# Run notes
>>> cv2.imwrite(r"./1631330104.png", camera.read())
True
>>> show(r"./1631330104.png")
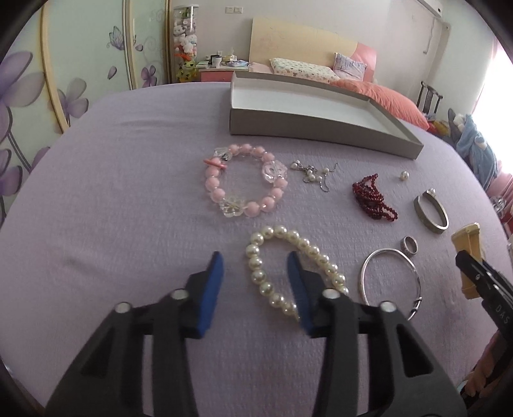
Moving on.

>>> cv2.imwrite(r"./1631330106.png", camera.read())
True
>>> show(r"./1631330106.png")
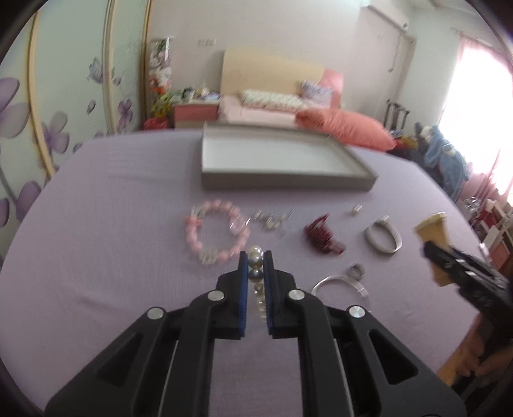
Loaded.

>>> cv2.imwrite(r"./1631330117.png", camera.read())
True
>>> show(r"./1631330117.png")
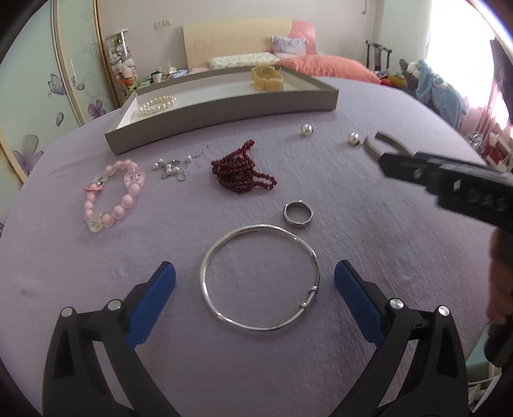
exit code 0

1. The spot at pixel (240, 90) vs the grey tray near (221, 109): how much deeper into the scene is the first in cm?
How much farther the spot at pixel (240, 90) is than the grey tray near (221, 109) from the camera: 9.6 cm.
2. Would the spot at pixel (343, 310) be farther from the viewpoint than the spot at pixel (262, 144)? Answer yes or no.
no
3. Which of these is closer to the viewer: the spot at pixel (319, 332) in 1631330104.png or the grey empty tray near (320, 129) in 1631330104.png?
Weighing the spot at pixel (319, 332) in 1631330104.png against the grey empty tray near (320, 129) in 1631330104.png for camera distance, the nearer is the spot at pixel (319, 332) in 1631330104.png.
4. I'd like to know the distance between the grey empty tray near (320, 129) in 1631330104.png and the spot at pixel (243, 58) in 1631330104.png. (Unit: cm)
In the real scene, the grey empty tray near (320, 129) in 1631330104.png and the spot at pixel (243, 58) in 1631330104.png are separated by 209.4 cm, point to point.
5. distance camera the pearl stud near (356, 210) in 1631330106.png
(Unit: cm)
The estimated depth of the pearl stud near (356, 210) in 1631330106.png from the camera is 29.6 cm.
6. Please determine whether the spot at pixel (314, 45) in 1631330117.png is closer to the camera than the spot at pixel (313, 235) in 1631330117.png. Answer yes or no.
no
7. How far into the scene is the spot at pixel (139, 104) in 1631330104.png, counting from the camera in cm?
The camera is separated from the spot at pixel (139, 104) in 1631330104.png by 28.5 cm.
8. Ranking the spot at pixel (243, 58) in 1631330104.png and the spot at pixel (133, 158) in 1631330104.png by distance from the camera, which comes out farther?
Between the spot at pixel (133, 158) in 1631330104.png and the spot at pixel (243, 58) in 1631330104.png, the one that lies farther from the camera is the spot at pixel (243, 58) in 1631330104.png.
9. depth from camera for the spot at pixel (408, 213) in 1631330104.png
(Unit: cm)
The camera's distance to the spot at pixel (408, 213) in 1631330104.png comes out to 17.9 cm.
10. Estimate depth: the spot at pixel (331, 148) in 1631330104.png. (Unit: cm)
From the look of it, the spot at pixel (331, 148) in 1631330104.png is 23.3 cm from the camera.
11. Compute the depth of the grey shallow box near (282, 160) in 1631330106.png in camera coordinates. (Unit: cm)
In camera coordinates, the grey shallow box near (282, 160) in 1631330106.png has a depth of 38.3 cm.
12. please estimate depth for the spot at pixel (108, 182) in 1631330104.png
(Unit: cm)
In camera coordinates, the spot at pixel (108, 182) in 1631330104.png has a depth of 16.3 cm.
